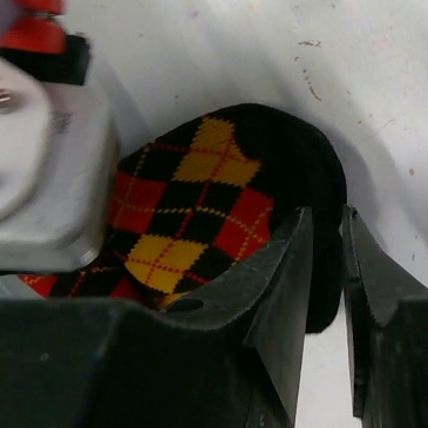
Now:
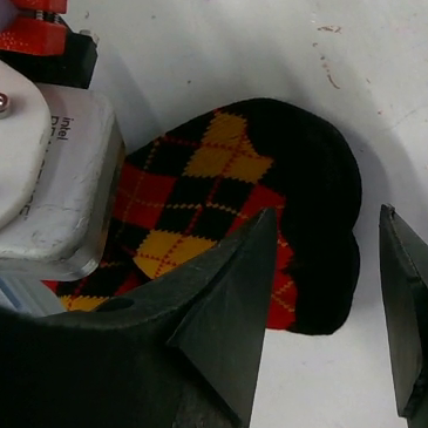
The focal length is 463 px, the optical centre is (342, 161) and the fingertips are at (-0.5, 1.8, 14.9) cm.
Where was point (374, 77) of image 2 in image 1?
[354, 89]
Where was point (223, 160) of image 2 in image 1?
[212, 164]
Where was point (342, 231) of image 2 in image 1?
[328, 233]
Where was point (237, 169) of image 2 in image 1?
[226, 173]
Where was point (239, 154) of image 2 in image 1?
[228, 158]
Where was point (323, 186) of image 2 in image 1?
[309, 191]
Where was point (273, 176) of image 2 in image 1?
[261, 179]
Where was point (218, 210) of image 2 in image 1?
[208, 214]
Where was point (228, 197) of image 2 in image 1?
[217, 201]
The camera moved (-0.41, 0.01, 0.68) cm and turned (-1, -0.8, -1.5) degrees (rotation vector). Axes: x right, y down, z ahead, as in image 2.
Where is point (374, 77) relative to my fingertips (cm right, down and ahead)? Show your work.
Match in image 1: (354, 89)
Lens distortion: small, but there's too little parallax to triangulate reliably
Depth ≈ 16.7 cm
Right of the camera = (x − centre x) × depth ÷ focal length = (374 − 342) × 16.7 ÷ 463 = 1.2 cm
Down from the camera = (y − centre y) × depth ÷ focal length = (77 − 161) × 16.7 ÷ 463 = -3.0 cm
From the fingertips = (right, down, depth) − fingertips = (1.2, -3.0, 16.7) − (-0.5, 1.8, 14.9) = (1.7, -4.8, 1.8) cm
Between the fingers? no
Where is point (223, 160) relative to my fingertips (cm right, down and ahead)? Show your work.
Match in image 1: (212, 164)
Lens distortion: small
Corrected for the turn = (212, 164) rotated by (1, 0.8, 1.5) degrees = (219, 153)
Parallax in y = 153 − 160 = -7 px, too small to triangulate
Depth ≈ 19.1 cm
Right of the camera = (x − centre x) × depth ÷ focal length = (223 − 342) × 19.1 ÷ 463 = -4.9 cm
Down from the camera = (y − centre y) × depth ÷ focal length = (160 − 161) × 19.1 ÷ 463 = 0.0 cm
From the fingertips = (right, down, depth) − fingertips = (-4.9, 0.0, 19.1) − (-0.5, 1.8, 14.9) = (-4.4, -1.8, 4.2) cm
Between the fingers? no
